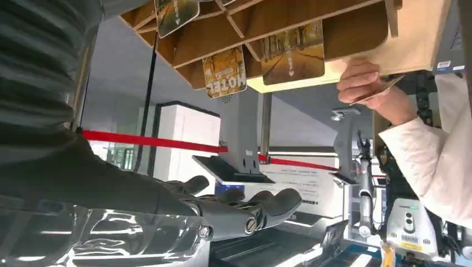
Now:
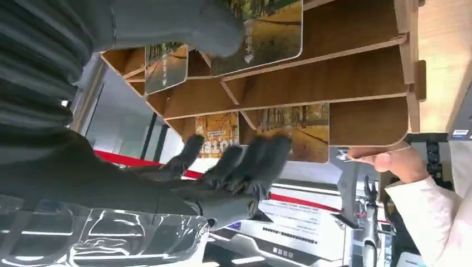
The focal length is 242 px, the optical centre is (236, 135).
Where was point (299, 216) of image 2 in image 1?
[299, 180]
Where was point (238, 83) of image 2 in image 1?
[242, 14]
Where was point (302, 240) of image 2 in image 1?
[304, 202]
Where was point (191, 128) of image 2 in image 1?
[199, 73]
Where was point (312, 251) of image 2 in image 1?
[314, 211]
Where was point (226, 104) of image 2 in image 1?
[232, 40]
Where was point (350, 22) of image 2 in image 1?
out of view
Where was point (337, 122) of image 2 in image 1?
[329, 38]
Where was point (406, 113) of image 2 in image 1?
[386, 19]
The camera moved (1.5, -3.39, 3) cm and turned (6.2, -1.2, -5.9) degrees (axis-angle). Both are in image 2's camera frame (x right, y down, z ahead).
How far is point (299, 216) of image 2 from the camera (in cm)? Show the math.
In image 1: (299, 180)
Lens distortion: small
Without the rotation = (299, 180) rotated by (-6.2, 1.2, 5.9) degrees = (300, 215)
Disparity in x = 300 - 299 = 1 px, too small to triangulate
Estimated depth ≈ 632.4 cm
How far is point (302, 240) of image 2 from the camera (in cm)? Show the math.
In image 1: (304, 202)
Lens distortion: small
Without the rotation = (304, 202) rotated by (-6.2, 1.2, 5.9) degrees = (303, 239)
Disparity in x = 303 - 302 = 1 px, too small to triangulate
Estimated depth ≈ 606.3 cm
